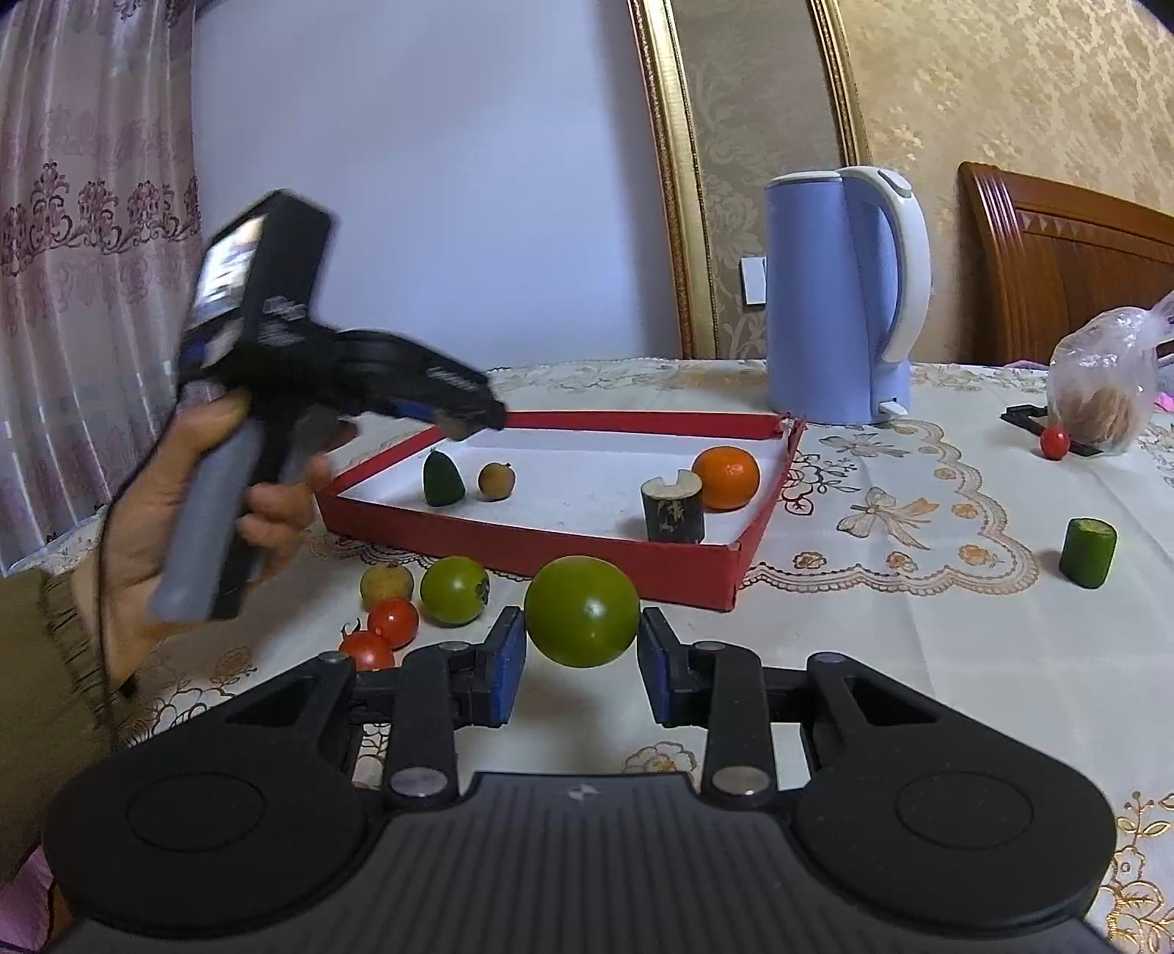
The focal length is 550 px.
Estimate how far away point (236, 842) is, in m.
0.040
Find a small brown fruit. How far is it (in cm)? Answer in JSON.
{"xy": [495, 481], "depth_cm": 38.9}
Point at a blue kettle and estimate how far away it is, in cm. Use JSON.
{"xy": [845, 236], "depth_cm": 39.4}
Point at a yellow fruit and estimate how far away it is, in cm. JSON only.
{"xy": [393, 581], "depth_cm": 27.8}
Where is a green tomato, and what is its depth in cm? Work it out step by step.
Position in the image: (454, 588)
Edges: (419, 591), (489, 591)
Size in the image = 489 - 419 = 70 px
Physical size: about 3.5 cm
Depth = focal length * physical size / size in the image = 550 * 3.5 / 70 = 27.5 cm
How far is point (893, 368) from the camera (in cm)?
42.1
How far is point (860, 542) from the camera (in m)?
0.277
